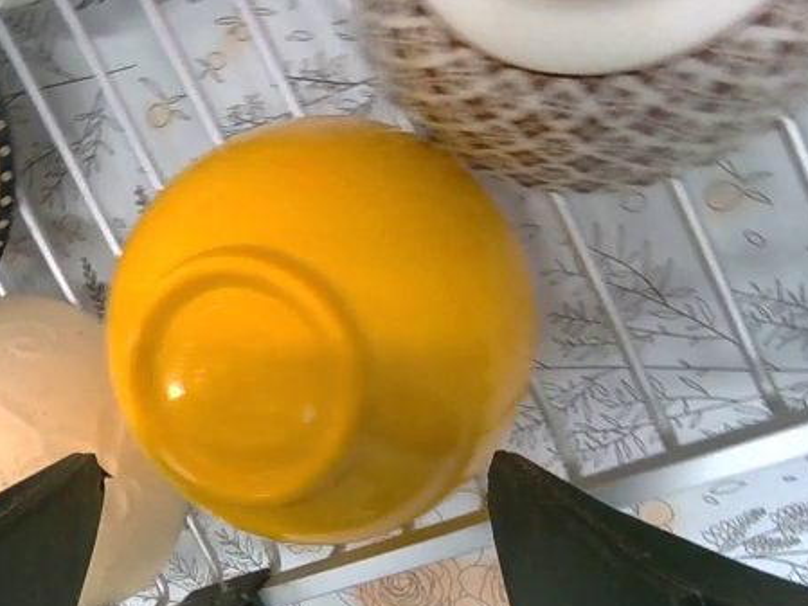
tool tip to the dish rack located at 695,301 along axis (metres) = 0.07
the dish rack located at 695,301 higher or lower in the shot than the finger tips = higher
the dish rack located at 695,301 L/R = right
